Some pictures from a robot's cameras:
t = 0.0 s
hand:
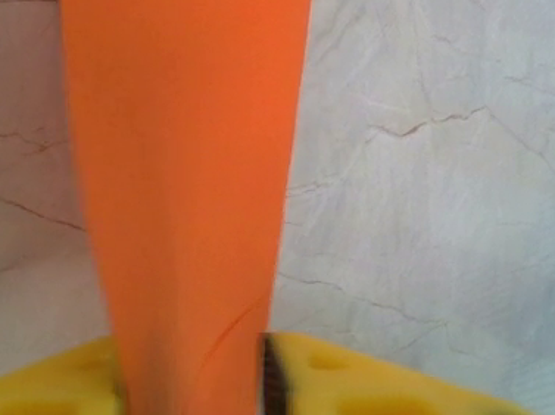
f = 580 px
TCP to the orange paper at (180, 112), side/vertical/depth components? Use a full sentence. Relative to the gripper's fingertips, the orange paper at (180, 112) is positioned 0.5 centimetres left, 2.5 centimetres up and 4.5 centimetres forward.
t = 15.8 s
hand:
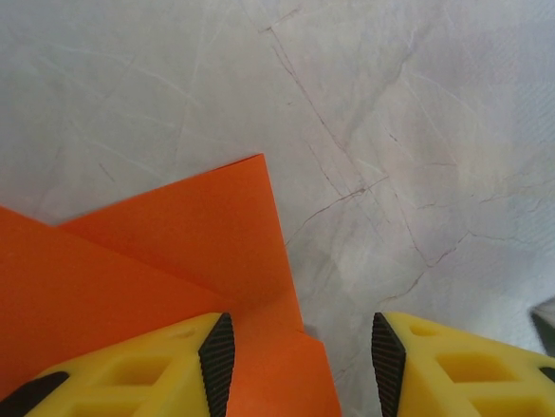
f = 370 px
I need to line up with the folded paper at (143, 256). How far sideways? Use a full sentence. The side offset from the fingertips to the folded paper at (143, 256) works out to 3.4 centimetres left.
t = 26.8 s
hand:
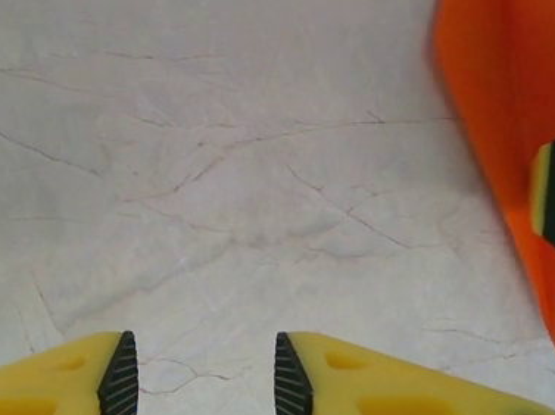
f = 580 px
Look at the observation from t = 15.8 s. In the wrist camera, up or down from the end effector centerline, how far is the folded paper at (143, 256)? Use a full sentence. Seen from the wrist camera, the folded paper at (143, 256) sits off the gripper axis vertically, at 2.4 centimetres up.
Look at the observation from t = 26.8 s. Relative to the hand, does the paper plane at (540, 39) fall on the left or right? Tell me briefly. The paper plane at (540, 39) lies to the gripper's right.
